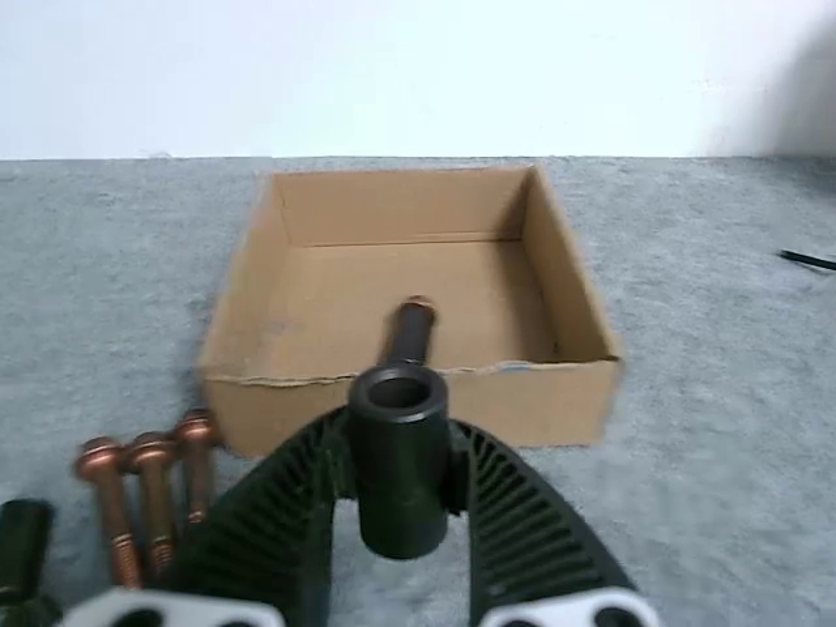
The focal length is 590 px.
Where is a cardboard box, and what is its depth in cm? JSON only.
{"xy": [341, 244], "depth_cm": 36.0}
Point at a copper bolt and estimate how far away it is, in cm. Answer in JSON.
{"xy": [97, 464], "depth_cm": 22.7}
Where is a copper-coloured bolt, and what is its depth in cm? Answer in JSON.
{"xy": [196, 431], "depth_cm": 23.8}
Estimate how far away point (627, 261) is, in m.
0.351
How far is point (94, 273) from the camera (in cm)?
34.2
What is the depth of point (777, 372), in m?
0.282
